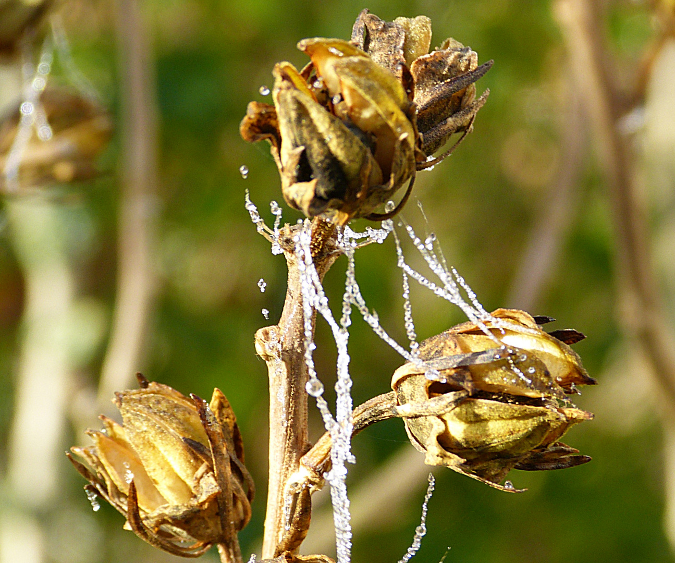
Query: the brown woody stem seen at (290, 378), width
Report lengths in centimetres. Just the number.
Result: 0.4
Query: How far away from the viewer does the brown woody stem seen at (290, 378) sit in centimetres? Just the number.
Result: 11.3
